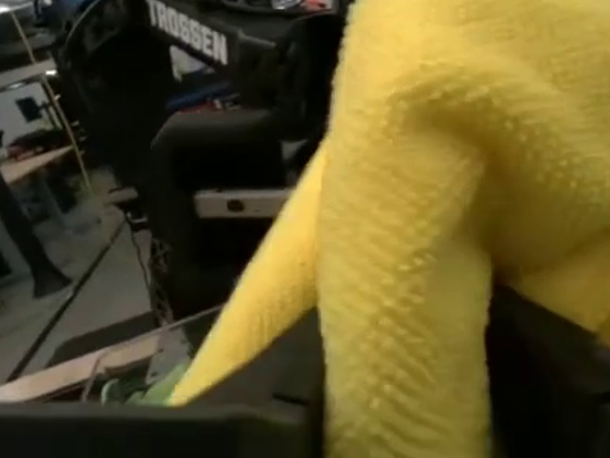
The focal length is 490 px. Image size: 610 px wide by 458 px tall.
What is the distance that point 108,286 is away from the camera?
3.735m

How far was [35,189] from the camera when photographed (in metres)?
4.920

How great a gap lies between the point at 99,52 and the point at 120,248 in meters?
4.261

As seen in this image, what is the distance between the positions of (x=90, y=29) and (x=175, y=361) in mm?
370

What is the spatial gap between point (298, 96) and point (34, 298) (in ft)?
13.944

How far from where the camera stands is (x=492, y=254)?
0.081m

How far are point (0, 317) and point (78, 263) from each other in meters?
0.660

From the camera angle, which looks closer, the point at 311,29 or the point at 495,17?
the point at 495,17

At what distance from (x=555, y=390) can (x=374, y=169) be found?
0.131ft

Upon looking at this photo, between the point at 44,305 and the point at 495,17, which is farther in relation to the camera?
the point at 44,305

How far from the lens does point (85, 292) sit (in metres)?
3.746

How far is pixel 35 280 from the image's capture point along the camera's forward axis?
397.3cm

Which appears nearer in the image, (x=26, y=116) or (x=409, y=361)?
(x=409, y=361)

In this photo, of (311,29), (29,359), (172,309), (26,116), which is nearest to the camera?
(311,29)

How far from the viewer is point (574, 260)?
0.267 ft

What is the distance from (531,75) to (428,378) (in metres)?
0.047

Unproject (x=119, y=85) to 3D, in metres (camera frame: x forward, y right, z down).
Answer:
(0.470, -0.165, -0.130)

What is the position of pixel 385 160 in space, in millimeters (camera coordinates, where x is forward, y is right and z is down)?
(71, 12, -10)

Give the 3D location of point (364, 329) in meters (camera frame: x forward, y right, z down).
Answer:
(0.068, 0.008, 0.014)

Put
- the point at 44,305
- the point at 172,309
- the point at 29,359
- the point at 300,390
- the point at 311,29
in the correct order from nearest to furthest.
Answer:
the point at 300,390 < the point at 311,29 < the point at 172,309 < the point at 29,359 < the point at 44,305

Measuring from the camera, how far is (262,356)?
0.073m

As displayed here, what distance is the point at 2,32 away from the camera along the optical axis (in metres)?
4.710

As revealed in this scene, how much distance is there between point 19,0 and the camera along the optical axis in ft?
15.270
